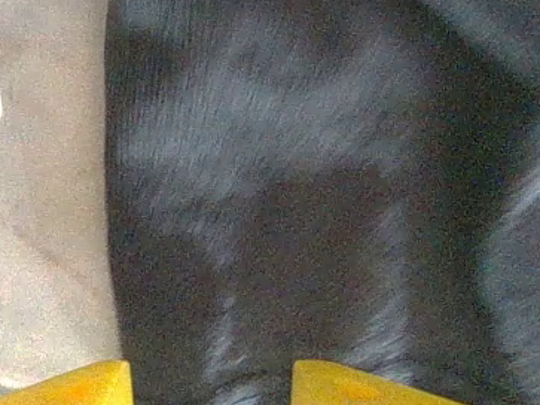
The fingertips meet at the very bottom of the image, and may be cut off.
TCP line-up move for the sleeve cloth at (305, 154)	right by 18 millimetres, up by 27 millimetres
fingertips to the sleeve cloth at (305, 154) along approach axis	31 millimetres
